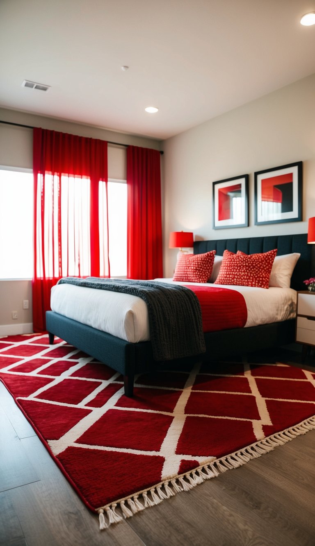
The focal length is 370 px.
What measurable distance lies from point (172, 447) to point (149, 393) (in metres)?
0.77

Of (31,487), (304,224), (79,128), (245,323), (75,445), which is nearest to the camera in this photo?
(31,487)

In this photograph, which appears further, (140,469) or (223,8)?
(223,8)

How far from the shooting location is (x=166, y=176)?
233 inches

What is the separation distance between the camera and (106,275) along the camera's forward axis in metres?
5.33

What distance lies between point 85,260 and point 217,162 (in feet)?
7.28

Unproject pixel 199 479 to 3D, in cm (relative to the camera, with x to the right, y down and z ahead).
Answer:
(18, 88, 160)

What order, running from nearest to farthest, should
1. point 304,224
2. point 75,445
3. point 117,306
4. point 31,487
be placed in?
point 31,487, point 75,445, point 117,306, point 304,224

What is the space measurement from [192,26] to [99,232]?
2921 mm

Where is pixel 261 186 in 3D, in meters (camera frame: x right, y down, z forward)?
(1.20, -1.00, 4.31)

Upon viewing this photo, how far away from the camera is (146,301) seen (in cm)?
259

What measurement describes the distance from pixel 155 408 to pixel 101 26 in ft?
9.49

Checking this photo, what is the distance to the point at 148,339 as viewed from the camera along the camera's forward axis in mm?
2562

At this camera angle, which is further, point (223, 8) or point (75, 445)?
point (223, 8)

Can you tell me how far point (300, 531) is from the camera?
4.30ft

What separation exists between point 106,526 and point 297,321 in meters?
2.57

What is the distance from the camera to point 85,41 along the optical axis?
3146 mm

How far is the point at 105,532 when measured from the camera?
1.31 meters

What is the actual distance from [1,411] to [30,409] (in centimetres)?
18

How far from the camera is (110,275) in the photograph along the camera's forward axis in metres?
5.50

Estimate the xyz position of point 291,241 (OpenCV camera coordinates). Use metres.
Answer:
(1.40, -0.33, 3.90)

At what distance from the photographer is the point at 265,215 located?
428cm

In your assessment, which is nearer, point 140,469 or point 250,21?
point 140,469
